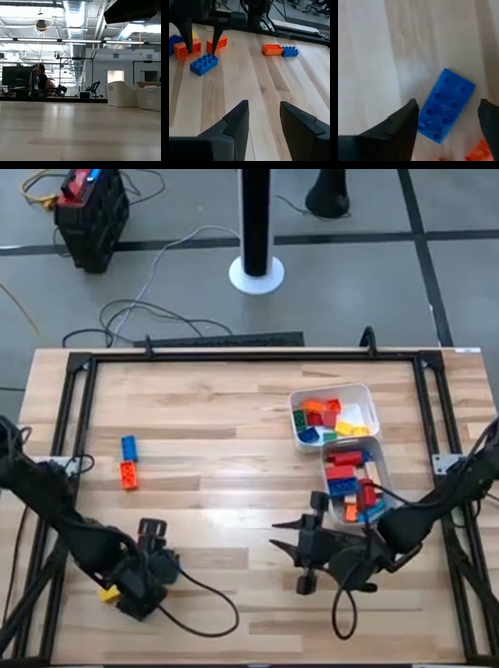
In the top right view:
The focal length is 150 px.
1. Along the gripper's forward direction, how far do the fingertips have left to the blue block at <446, 105>? I need it in centimeters. Just the number.
1.3
